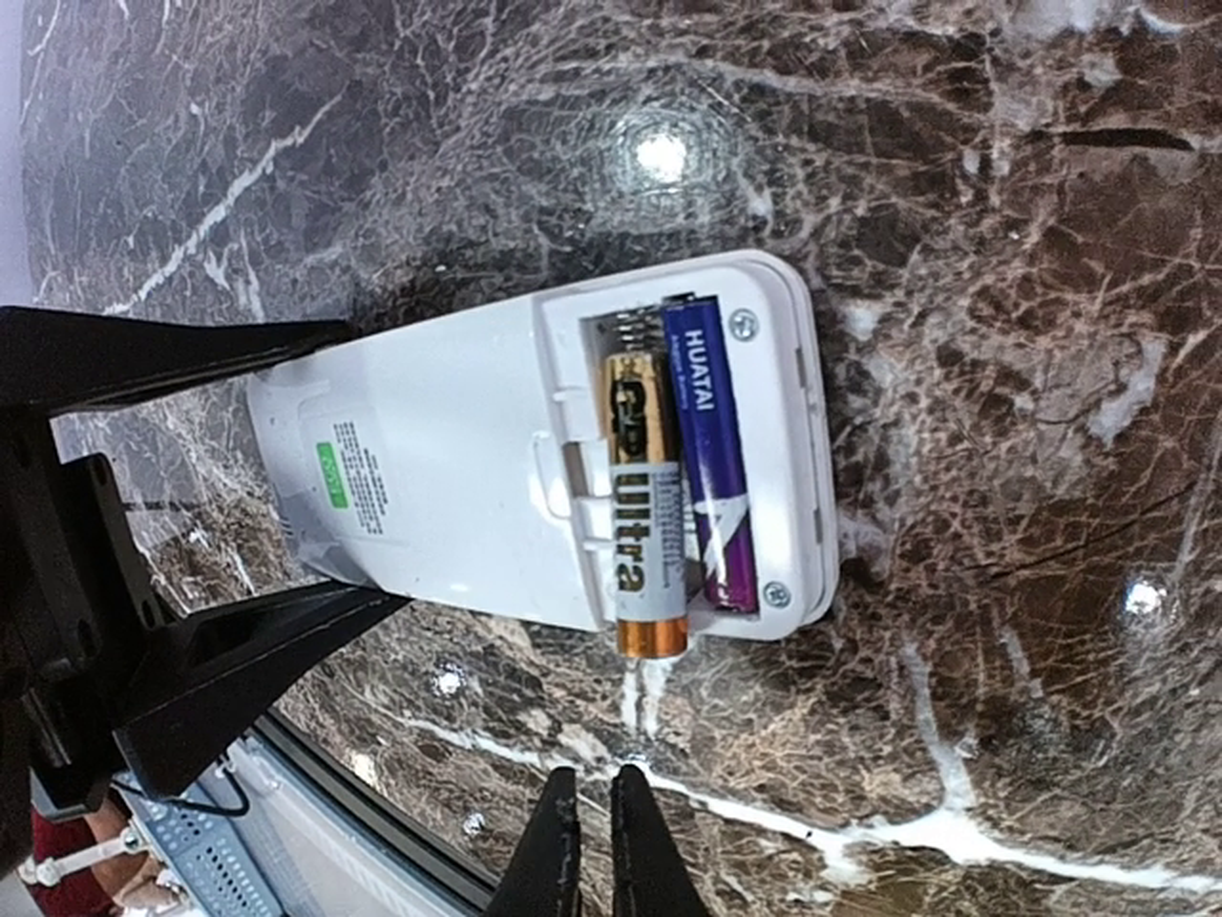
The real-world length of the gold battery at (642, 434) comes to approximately 4.3 centimetres.
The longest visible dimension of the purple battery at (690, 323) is 4.3 centimetres.
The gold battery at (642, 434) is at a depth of 8.7 centimetres.
